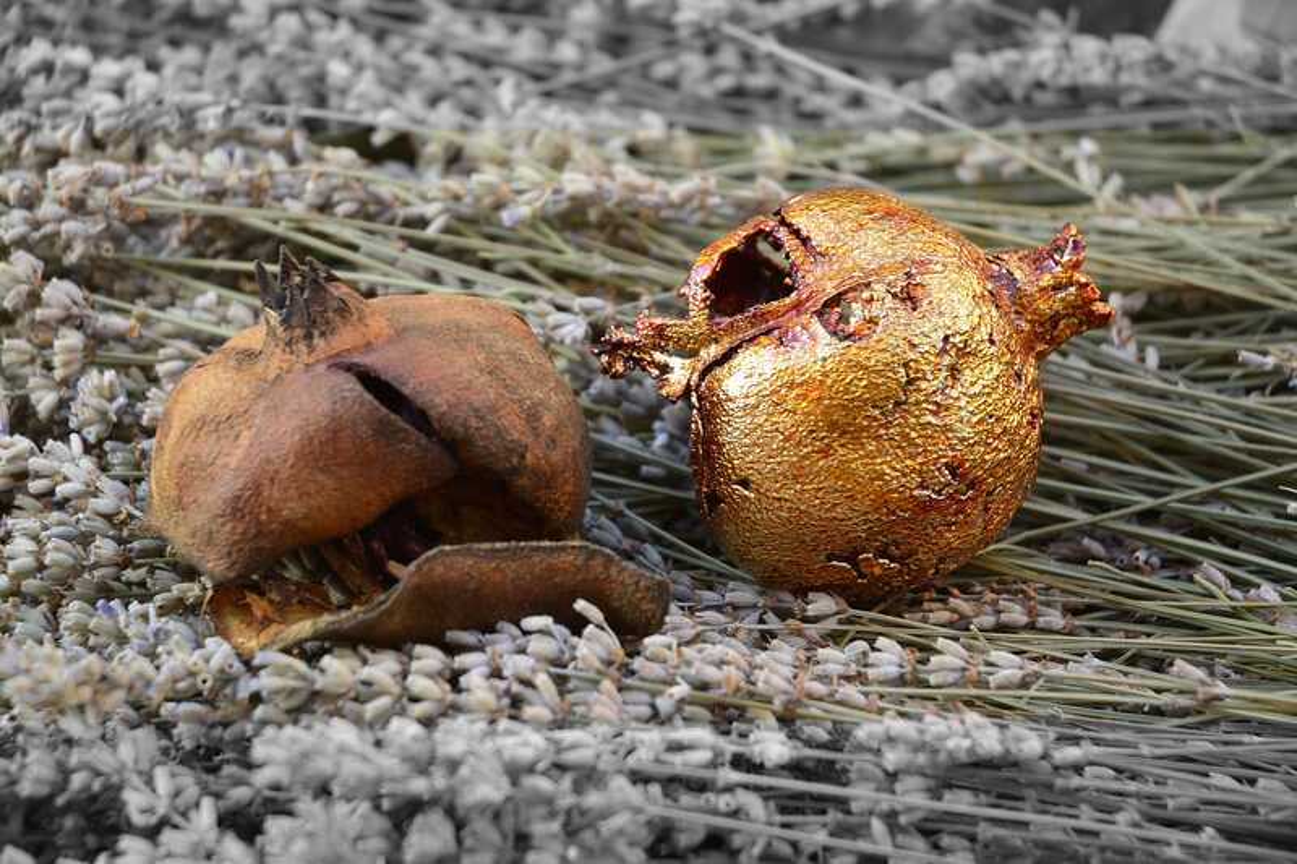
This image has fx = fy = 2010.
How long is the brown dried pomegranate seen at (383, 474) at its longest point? Roughly 0.065 meters
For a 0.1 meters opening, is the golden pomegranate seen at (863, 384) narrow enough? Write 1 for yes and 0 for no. 1
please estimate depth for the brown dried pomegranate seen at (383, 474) Roughly 0.242 meters
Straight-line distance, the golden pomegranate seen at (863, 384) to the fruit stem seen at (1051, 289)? Roughly 0.031 meters
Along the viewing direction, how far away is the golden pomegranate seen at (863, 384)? Roughly 0.258 meters
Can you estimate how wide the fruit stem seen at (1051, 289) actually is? Roughly 0.013 meters
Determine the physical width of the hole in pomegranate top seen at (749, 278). Roughly 0.013 meters
